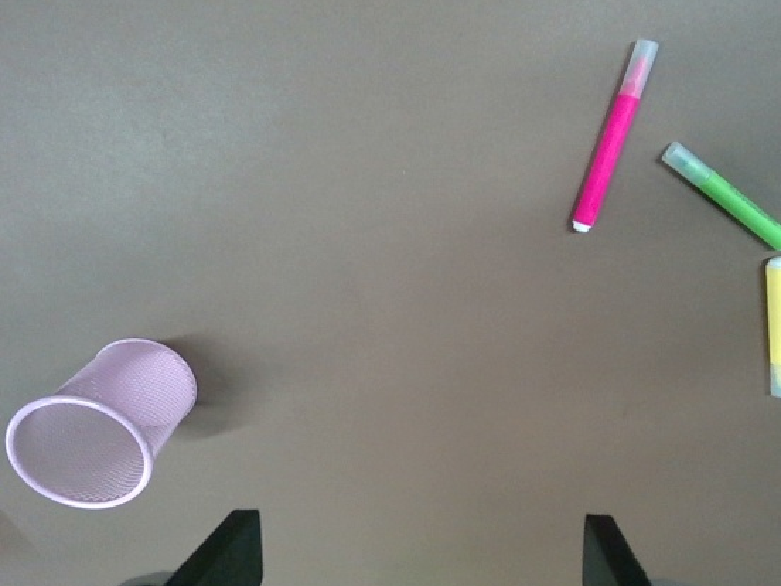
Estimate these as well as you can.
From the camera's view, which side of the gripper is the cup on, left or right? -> left
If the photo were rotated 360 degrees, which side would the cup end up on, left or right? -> left
